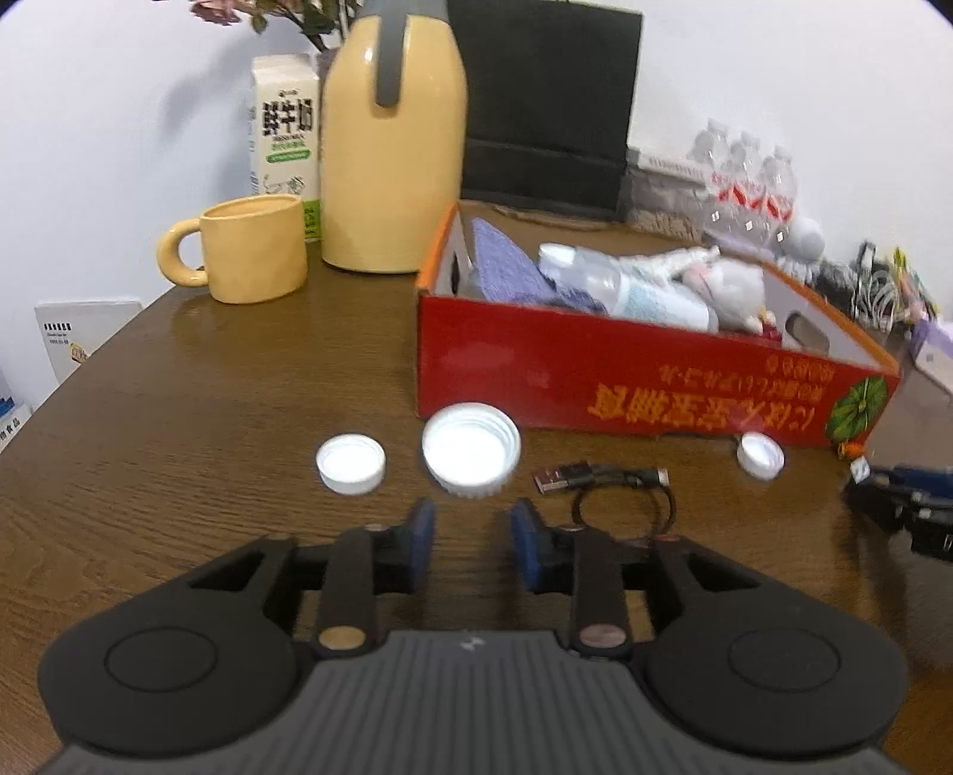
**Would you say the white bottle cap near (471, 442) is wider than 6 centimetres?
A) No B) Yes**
A

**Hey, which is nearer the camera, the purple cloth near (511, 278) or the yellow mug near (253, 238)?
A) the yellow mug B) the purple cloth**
B

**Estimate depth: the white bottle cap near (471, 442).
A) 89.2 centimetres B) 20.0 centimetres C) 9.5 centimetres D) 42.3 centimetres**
B

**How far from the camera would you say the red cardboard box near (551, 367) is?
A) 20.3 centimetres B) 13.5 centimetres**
A

